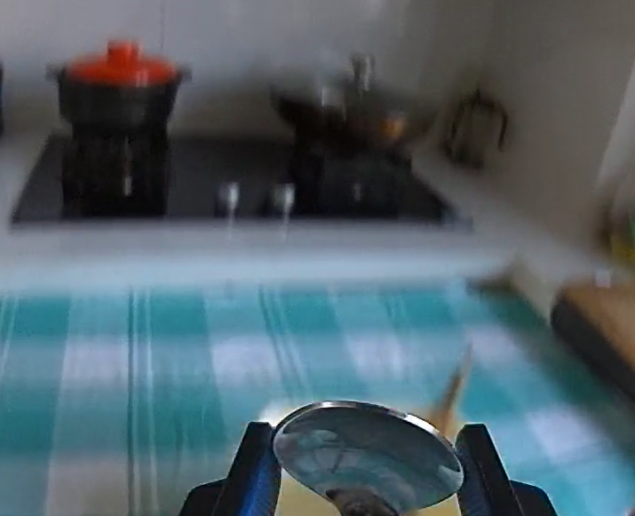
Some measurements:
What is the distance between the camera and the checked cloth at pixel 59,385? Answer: Looks like 20.9 inches.
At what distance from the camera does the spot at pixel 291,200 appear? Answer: It's 34.0 inches away.
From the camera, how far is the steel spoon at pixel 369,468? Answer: It's about 4.1 inches away.
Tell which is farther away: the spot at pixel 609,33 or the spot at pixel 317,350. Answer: The spot at pixel 609,33 is the more distant one.
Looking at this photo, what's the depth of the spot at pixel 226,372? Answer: It's roughly 23.7 inches from the lens.
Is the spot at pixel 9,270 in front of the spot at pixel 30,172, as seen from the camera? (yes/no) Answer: Yes
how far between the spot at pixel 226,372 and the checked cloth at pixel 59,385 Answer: Around 7.4 inches, point to point.
